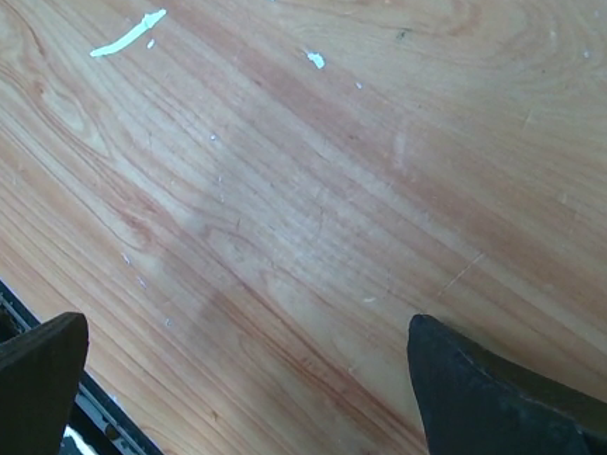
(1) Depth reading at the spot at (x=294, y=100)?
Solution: 167 mm
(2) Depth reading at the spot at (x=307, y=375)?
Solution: 165 mm
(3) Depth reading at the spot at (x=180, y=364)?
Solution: 181 mm
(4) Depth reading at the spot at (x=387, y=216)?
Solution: 156 mm
